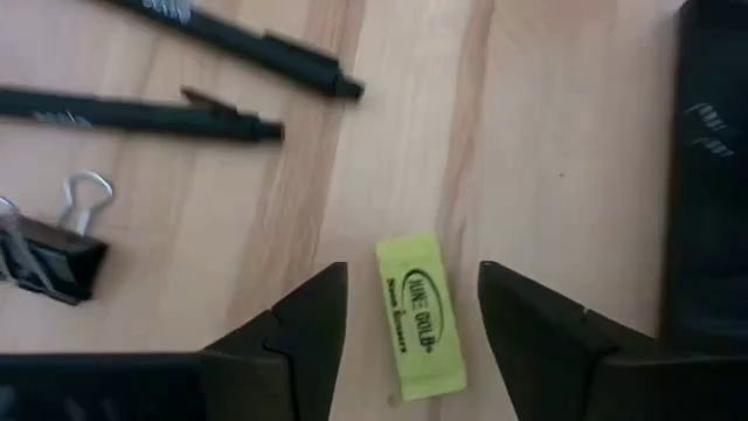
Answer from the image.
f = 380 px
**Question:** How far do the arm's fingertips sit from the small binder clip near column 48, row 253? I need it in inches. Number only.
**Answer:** 4.2

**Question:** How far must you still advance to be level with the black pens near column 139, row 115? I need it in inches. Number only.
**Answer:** 1.2

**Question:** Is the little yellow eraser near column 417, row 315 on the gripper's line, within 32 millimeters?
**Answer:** yep

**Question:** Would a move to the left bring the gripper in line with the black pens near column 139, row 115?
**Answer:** yep

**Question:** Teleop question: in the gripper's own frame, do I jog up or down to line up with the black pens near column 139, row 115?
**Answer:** up

